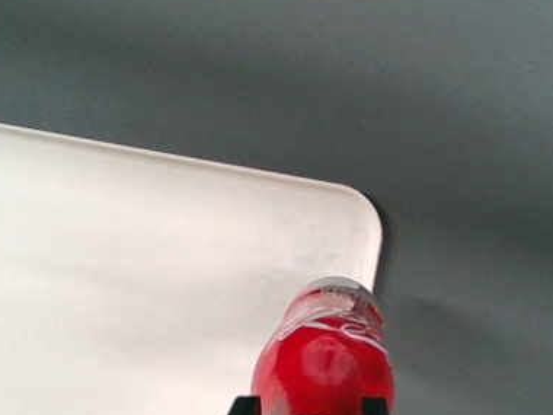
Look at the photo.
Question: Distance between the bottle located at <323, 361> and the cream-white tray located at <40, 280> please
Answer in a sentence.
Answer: The distance separating the bottle located at <323, 361> and the cream-white tray located at <40, 280> is roughly 0.330 m.

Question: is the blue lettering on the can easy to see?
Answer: The lettering is white, not blue.

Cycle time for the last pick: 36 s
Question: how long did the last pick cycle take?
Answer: The last pick cycle took 36 s.

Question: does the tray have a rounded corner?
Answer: Yes, it's rounded.

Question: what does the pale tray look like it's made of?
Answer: It looks like smooth molded plastic.

